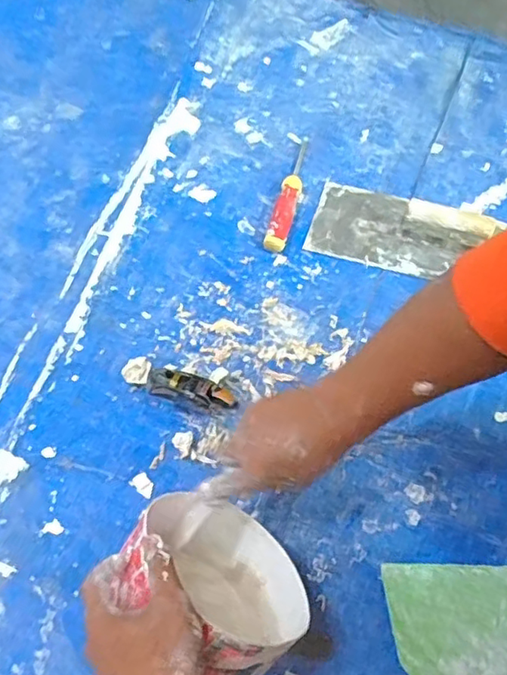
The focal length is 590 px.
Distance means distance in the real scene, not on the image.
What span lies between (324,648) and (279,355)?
0.333 meters

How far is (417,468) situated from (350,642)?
0.200m

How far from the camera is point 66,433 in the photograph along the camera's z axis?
698 mm

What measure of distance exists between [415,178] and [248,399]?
373 mm

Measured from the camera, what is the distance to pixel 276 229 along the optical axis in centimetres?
76.2

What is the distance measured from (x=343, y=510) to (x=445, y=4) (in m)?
0.759

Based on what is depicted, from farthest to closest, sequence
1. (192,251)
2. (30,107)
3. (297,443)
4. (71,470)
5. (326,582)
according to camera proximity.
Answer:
(30,107)
(192,251)
(71,470)
(326,582)
(297,443)

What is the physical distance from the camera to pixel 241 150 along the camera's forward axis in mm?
838

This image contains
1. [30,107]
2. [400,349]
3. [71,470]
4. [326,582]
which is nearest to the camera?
[400,349]

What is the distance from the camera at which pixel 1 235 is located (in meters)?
0.810

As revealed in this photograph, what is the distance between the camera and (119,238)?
2.602 feet

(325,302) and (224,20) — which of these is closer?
(325,302)

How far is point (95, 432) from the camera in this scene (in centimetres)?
69.5

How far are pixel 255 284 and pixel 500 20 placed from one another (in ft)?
1.837

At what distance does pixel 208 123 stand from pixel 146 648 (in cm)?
69.0

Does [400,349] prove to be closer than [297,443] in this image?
Yes

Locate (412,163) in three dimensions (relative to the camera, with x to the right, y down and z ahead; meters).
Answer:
(0.216, -0.232, 0.807)

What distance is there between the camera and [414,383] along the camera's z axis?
1.439 ft

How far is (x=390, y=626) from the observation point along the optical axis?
1.933 ft

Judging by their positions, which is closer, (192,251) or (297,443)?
(297,443)

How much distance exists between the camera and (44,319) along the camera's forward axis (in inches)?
30.03

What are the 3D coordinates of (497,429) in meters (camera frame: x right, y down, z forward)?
(0.279, 0.107, 0.655)

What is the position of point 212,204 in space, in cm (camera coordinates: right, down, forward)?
(-5.3, -17.5, 80.3)
